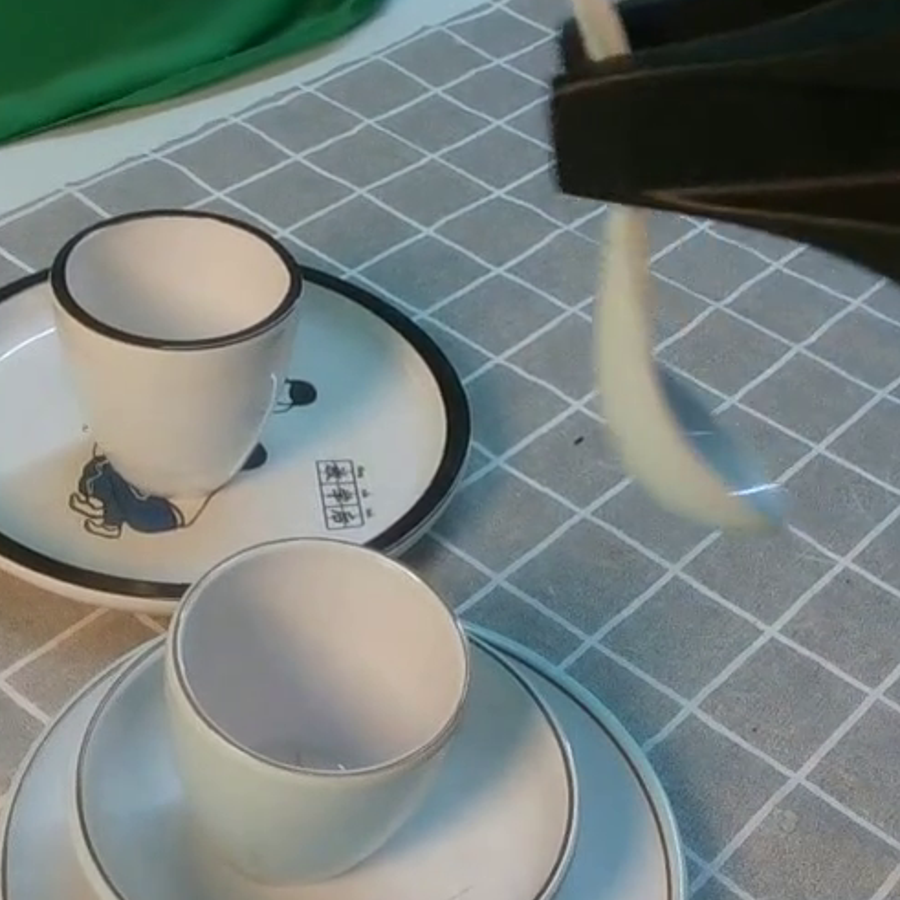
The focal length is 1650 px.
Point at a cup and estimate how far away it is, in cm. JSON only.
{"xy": [319, 646], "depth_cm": 42.9}
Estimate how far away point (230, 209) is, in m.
0.701
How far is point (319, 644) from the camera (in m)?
0.429
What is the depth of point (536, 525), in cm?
57.4
